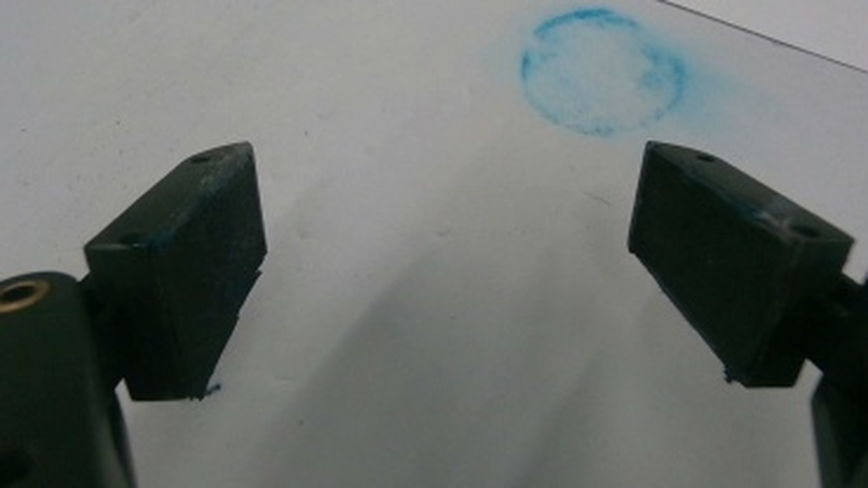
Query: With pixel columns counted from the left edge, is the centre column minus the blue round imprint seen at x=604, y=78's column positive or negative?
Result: Negative
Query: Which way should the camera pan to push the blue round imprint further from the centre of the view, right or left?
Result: Left
